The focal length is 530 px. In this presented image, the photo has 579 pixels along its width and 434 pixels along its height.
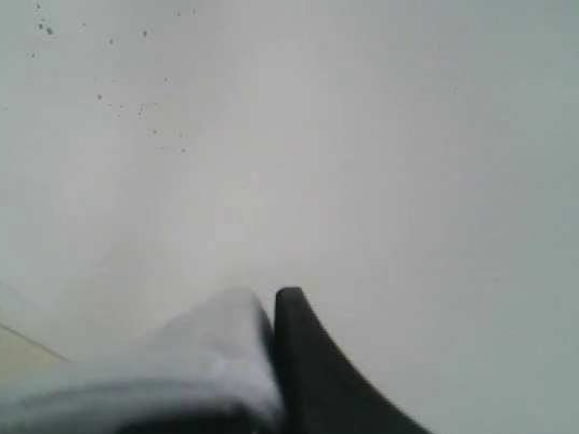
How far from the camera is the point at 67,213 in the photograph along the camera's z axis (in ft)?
1.67

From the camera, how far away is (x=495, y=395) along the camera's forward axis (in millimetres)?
451

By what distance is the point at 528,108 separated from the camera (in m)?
0.38

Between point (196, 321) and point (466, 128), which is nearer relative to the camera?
point (466, 128)

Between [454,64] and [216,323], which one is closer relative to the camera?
[454,64]

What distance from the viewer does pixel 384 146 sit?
0.41 meters

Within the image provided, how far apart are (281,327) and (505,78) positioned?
33.4cm

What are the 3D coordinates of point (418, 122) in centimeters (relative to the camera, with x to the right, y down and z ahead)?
(9.6, -7.0, 39.9)

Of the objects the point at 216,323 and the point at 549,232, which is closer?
the point at 549,232

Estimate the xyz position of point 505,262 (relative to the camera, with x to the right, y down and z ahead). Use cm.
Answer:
(16.2, 3.4, 41.5)

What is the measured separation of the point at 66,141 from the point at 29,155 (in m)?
0.04

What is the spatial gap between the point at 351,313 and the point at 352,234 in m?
0.07

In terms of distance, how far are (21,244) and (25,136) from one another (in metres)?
0.11

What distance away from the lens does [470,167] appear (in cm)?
39.9

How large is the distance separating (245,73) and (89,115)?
15.4 cm

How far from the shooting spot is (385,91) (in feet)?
1.31

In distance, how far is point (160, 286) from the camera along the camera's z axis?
0.51 metres

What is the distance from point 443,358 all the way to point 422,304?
1.94 inches

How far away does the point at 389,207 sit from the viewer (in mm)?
426

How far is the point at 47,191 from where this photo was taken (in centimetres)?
50.7

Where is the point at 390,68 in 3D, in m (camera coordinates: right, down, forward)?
(0.074, -0.110, 0.393)
